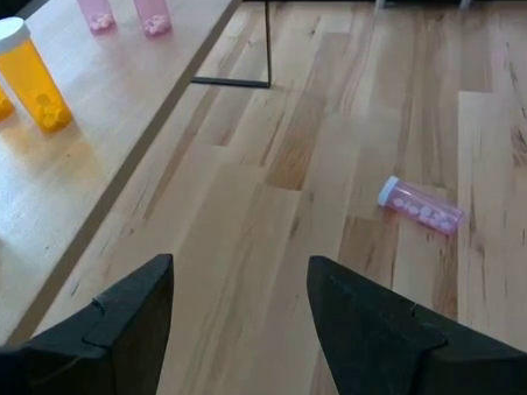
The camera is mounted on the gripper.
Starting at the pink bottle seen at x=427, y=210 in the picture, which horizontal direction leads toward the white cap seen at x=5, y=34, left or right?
Left

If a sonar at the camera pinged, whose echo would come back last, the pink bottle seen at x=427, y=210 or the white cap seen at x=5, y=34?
The pink bottle

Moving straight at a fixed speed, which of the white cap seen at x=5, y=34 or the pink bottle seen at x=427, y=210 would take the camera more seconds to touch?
The pink bottle

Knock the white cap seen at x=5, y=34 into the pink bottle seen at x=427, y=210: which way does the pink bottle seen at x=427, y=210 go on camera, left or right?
Right

